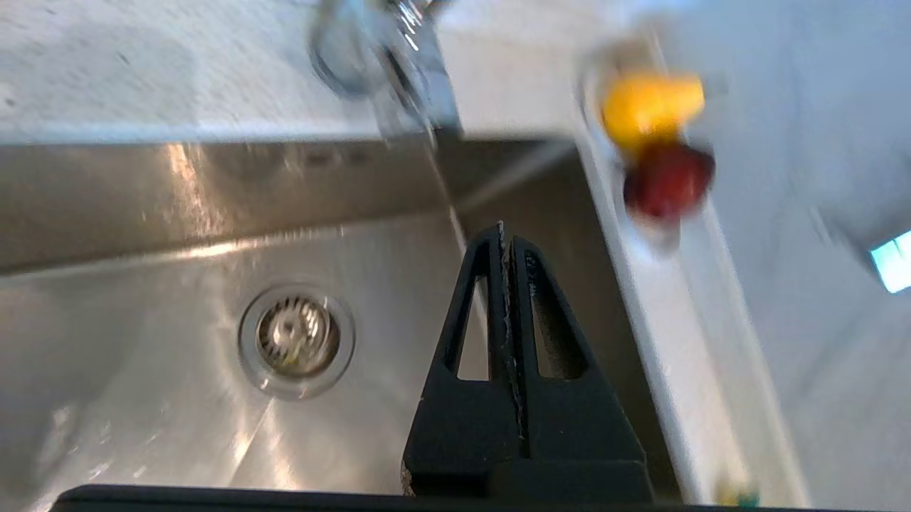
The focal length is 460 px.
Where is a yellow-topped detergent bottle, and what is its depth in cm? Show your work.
Position in the image: (653, 102)
Edges: (637, 74), (670, 139)
Apparent size = sqrt((670 - 637)**2 + (139 - 74)**2) = 73 px
True size ~ 7.3 cm
Distance = focal length * true size / apparent size = 460 * 7.3 / 73 = 46.0 cm
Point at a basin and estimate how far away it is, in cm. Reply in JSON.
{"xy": [159, 233], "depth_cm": 37.2}
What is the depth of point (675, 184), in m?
0.430
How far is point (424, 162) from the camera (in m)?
0.409
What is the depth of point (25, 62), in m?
0.203
